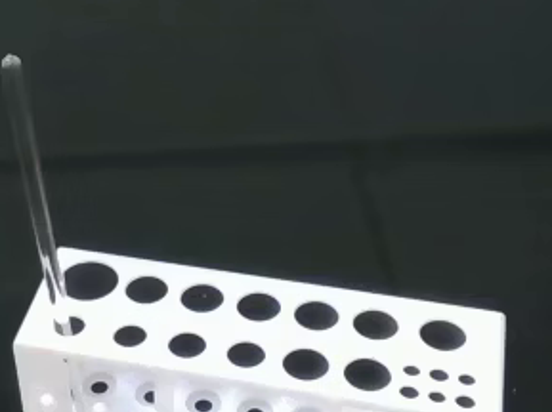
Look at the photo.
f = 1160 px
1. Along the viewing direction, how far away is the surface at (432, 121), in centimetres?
I'd estimate 84.6 centimetres.
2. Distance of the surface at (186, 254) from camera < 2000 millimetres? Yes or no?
yes
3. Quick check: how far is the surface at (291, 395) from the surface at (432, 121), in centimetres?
About 35.8 centimetres.
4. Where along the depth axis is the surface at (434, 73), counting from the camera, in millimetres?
About 893 millimetres.
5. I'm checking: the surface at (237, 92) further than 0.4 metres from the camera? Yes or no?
yes
